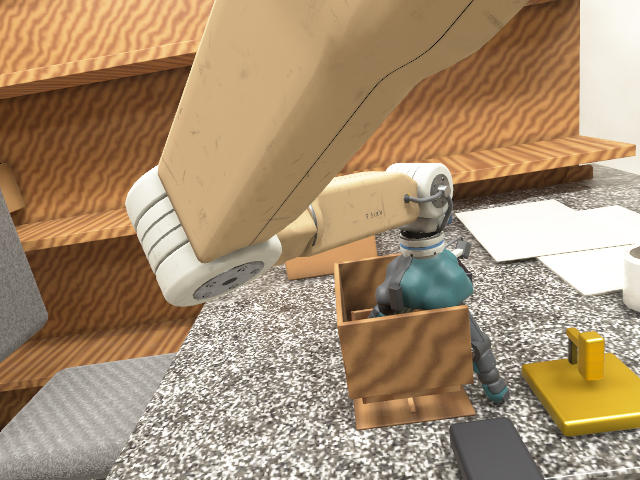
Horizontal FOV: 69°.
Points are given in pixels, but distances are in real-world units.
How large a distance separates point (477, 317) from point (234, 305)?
0.540 m

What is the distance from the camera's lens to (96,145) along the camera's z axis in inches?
68.15

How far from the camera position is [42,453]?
114.2 centimetres

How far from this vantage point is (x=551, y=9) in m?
1.578

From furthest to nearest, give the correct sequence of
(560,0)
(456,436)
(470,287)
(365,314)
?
(560,0) → (365,314) → (470,287) → (456,436)

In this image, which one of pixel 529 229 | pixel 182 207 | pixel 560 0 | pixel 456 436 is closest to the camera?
pixel 182 207

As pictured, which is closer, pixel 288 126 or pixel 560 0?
pixel 288 126

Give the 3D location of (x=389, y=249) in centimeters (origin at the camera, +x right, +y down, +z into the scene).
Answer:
(19.0, 2.6, 126.9)

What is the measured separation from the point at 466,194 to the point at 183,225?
1455 mm

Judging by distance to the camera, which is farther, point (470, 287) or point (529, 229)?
point (529, 229)

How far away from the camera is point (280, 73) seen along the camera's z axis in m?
0.199

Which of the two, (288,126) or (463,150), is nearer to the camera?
(288,126)

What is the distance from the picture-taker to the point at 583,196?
1438 mm

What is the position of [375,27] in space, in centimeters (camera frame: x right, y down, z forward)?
(1.8, -7.0, 15.2)

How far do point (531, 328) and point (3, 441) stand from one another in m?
1.316

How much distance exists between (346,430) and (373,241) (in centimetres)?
57.1

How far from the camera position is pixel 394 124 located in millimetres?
1698

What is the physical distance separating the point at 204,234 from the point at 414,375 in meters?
0.395

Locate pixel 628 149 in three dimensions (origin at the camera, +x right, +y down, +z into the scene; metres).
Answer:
(0.932, -0.273, 1.399)

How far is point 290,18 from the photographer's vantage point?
18.5 cm

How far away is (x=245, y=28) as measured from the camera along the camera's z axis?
210 millimetres

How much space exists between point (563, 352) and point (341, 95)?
66.9 centimetres

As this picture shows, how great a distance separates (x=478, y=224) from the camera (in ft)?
4.277
